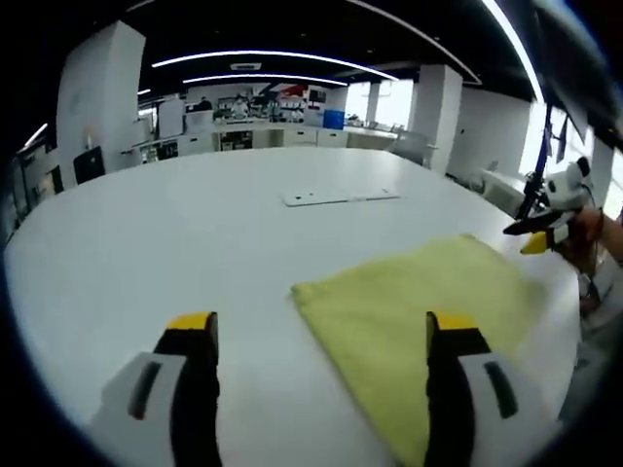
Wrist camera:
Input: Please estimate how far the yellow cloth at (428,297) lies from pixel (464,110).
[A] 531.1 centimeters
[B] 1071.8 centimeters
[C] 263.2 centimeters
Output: [A]
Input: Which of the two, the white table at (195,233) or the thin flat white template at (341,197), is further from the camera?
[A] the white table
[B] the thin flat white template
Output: [B]
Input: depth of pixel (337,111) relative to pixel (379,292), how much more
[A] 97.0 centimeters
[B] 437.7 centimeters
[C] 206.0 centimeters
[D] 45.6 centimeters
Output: [C]
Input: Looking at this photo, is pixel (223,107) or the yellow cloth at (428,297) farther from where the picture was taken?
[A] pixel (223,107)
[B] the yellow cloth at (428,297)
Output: [A]
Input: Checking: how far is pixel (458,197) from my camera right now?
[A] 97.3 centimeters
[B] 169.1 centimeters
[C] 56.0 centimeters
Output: [C]
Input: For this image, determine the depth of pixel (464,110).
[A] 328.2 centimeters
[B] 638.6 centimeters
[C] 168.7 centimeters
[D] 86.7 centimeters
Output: [A]
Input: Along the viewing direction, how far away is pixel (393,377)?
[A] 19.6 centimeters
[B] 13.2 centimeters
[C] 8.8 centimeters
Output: [B]
